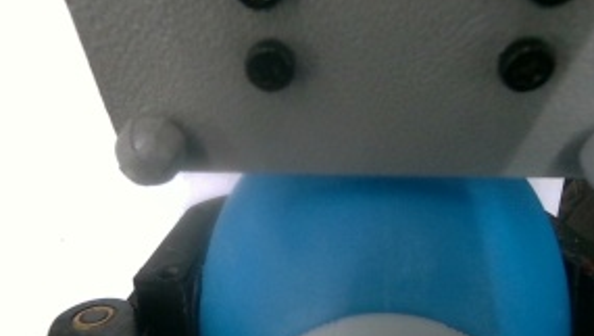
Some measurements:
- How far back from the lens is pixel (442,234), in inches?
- 2.6 in.
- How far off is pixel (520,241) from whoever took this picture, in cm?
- 6.9 cm.
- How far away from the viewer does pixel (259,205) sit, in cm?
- 7.6 cm.
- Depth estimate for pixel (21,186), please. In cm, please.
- 39.8 cm.
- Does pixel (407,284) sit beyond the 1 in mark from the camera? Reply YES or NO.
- YES.
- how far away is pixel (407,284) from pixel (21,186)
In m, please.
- 0.418 m.
